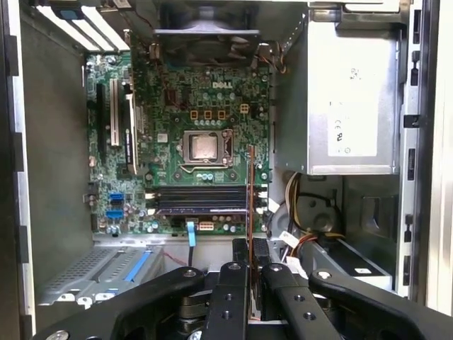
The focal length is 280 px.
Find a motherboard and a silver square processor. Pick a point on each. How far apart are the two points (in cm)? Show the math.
Motherboard: at (172, 130), depth ≈ 38.0 cm
Silver square processor: at (203, 144), depth ≈ 37.7 cm
Difference across the image ≈ 4.7 cm
Depth difference = 38.0 − 37.7 = 0.3 cm
Total distance = √(difference across the image² + depth difference²) = √(4.7² + 0.3²) = 4.7 cm
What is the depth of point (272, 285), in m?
0.100
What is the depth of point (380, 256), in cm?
27.3
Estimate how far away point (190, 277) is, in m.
0.108
